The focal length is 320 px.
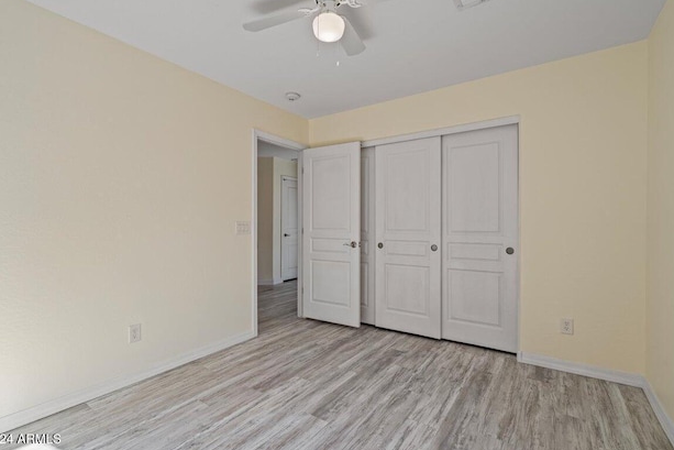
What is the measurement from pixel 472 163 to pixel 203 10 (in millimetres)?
2493

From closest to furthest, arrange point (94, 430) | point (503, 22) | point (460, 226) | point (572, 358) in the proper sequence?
point (94, 430) < point (503, 22) < point (572, 358) < point (460, 226)

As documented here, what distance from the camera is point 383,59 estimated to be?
2599 millimetres

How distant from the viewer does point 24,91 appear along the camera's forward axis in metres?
1.89

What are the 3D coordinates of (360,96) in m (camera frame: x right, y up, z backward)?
(0.24, 1.33, -3.36)

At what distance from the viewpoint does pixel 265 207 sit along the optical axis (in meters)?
6.32

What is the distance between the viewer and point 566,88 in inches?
102

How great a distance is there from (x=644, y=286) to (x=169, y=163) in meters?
3.68

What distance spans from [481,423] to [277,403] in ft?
4.09

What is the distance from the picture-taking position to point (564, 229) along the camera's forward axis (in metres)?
2.60

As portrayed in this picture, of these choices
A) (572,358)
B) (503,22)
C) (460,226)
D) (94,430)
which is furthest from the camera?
(460,226)

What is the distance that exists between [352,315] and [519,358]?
1.64m

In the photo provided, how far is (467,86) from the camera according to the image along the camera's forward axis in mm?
3043

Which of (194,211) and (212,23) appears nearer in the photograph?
(212,23)

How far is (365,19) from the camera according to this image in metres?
2.08

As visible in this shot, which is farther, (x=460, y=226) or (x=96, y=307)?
(x=460, y=226)

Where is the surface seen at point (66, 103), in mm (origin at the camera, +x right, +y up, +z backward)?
(-1739, 777, -2061)

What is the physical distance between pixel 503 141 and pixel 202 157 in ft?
8.87

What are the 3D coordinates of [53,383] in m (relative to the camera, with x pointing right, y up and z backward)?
(-1.76, -0.98, -1.99)

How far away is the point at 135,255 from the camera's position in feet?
7.89

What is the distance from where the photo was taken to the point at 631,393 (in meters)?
2.24

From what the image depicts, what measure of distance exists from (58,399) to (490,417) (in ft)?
8.75

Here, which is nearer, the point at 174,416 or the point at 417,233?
the point at 174,416
